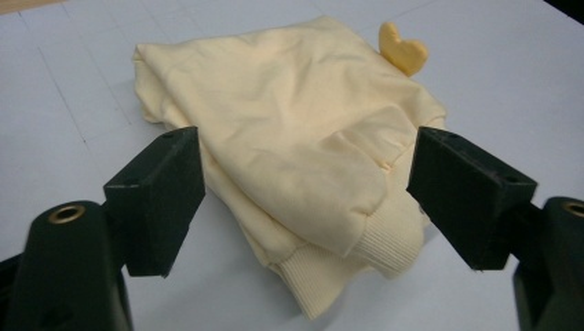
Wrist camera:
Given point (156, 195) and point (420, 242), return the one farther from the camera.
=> Point (420, 242).
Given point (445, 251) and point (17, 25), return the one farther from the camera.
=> Point (17, 25).
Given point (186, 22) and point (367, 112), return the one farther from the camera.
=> Point (186, 22).
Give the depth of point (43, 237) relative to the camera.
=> Approx. 6.2 centimetres.
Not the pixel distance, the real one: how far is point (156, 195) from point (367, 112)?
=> Approx. 15.4 centimetres.
